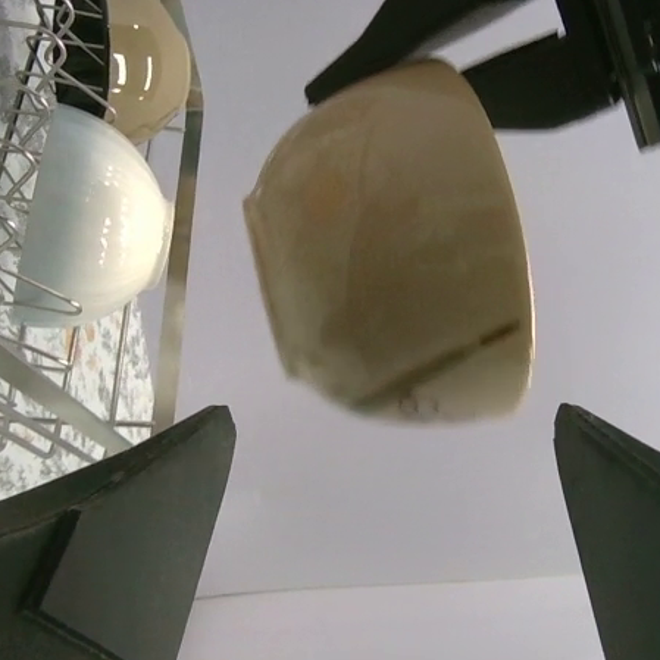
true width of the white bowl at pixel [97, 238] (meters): 0.07
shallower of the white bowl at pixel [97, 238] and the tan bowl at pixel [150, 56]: white bowl
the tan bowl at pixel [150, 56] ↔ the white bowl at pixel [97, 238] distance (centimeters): 13
